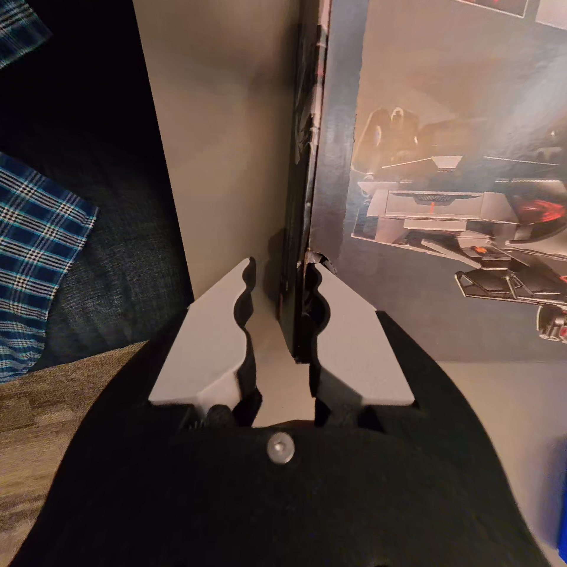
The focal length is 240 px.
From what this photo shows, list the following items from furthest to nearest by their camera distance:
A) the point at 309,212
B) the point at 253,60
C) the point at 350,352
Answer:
the point at 253,60 → the point at 309,212 → the point at 350,352

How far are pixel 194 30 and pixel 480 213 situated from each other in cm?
21.7

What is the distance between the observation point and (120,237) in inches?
7.91

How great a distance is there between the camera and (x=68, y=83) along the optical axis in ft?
0.672

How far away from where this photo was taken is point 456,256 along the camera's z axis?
0.467ft

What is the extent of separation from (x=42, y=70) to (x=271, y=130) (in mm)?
202

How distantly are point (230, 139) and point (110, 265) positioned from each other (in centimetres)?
14.0

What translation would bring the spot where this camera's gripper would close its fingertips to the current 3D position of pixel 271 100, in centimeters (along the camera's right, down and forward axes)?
(-0.9, -11.8, 2.0)

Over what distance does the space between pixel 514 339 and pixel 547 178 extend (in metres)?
0.100

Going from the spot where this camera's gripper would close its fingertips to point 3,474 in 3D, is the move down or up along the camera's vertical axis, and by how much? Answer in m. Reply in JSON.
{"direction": "down", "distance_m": 0.695}

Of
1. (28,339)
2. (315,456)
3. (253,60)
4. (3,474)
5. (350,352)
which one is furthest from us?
(3,474)

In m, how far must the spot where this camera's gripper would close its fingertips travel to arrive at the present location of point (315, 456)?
0.116

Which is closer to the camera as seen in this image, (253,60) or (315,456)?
(315,456)

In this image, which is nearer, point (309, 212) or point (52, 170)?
point (309, 212)

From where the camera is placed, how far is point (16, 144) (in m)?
0.176

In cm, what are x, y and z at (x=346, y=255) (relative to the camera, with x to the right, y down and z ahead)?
(3.5, -1.6, 13.2)

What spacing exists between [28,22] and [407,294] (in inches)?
13.52

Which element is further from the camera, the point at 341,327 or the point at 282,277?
the point at 282,277

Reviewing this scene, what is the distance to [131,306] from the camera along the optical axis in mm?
213

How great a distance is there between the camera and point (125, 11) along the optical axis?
0.692ft

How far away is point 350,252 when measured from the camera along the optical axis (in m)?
0.132

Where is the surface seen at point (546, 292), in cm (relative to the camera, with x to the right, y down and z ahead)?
(17.0, 0.6, 15.4)

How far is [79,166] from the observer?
19.4 cm

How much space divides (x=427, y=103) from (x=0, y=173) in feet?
0.857

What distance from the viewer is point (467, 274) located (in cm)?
14.5

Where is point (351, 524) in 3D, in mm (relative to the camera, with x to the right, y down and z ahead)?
(11, 40, 40)

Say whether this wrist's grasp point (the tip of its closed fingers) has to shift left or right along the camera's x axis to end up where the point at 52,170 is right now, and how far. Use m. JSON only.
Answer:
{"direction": "left", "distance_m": 0.180}
